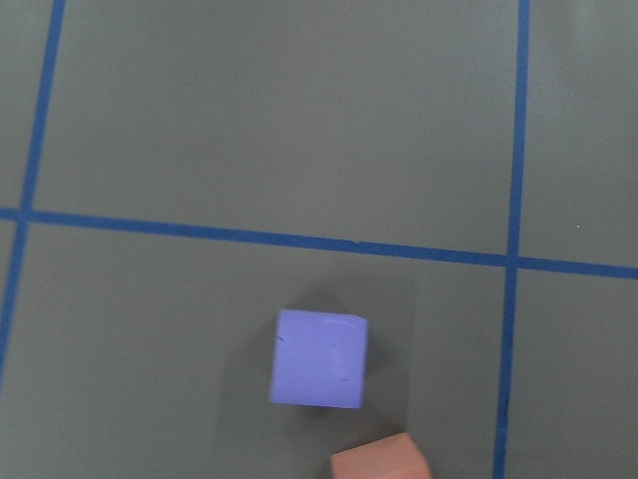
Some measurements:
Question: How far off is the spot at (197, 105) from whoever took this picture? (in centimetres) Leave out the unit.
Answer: 38.4

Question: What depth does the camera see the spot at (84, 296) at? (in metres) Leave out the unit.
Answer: 0.365

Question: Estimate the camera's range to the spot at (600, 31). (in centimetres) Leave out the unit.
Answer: 41.1

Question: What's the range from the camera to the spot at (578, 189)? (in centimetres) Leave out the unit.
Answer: 39.7

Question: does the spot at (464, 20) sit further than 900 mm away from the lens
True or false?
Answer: false

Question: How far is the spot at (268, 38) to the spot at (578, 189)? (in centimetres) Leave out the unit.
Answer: 29.4

